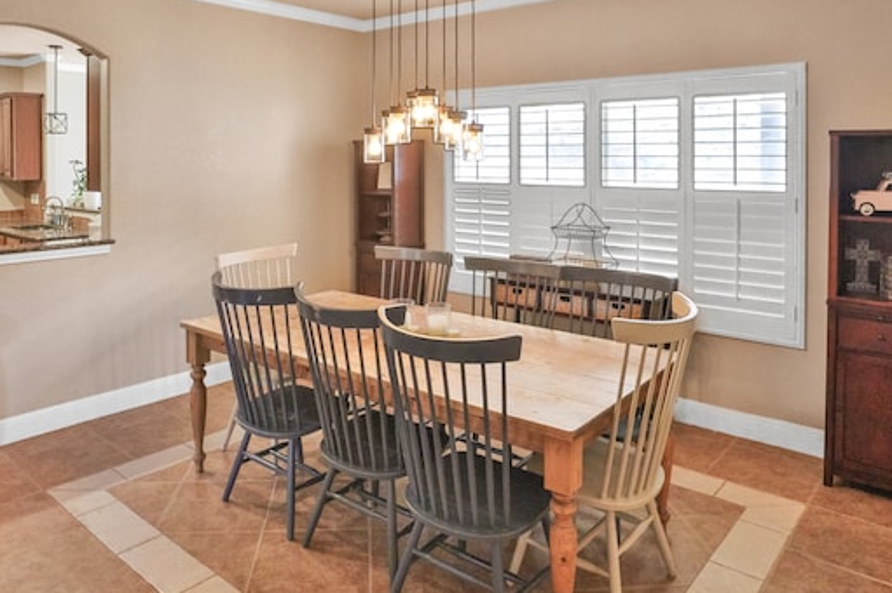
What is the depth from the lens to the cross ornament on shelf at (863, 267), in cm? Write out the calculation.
Edges: (863, 238), (863, 295)
Actual span parallel to the image plane ≈ 26.3 cm
Span in the image = 295 - 238 = 57 px
Focal length ≈ 730 px
Distance from the camera = focal length × actual span / span in the image = 730 × 26.3 / 57 = 336.8 cm
